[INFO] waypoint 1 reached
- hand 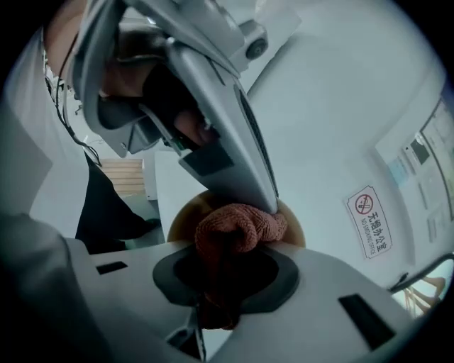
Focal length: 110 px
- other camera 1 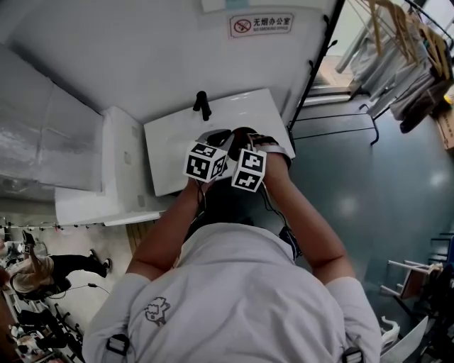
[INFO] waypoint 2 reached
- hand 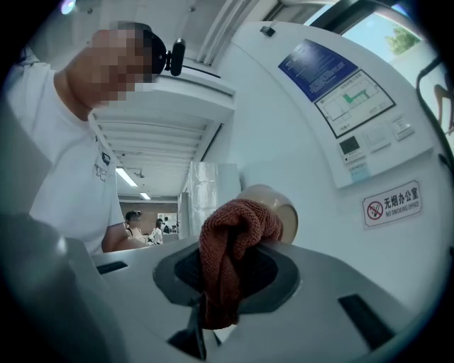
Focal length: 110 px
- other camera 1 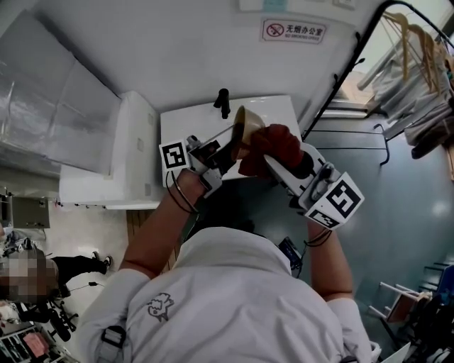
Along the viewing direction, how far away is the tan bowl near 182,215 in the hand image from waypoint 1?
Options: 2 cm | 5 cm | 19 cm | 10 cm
10 cm
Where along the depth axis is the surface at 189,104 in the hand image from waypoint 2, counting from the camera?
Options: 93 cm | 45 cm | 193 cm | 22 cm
93 cm
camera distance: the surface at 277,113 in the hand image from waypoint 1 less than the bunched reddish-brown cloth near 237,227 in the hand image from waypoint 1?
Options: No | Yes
No
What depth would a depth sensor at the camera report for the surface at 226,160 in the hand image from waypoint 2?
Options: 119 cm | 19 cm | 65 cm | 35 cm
119 cm
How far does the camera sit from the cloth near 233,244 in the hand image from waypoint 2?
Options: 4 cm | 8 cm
8 cm
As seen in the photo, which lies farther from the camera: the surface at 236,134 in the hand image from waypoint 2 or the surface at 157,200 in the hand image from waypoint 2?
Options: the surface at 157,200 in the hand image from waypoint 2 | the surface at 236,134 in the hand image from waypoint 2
the surface at 157,200 in the hand image from waypoint 2
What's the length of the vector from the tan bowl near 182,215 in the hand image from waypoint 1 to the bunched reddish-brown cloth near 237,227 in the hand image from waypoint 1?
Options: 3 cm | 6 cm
6 cm
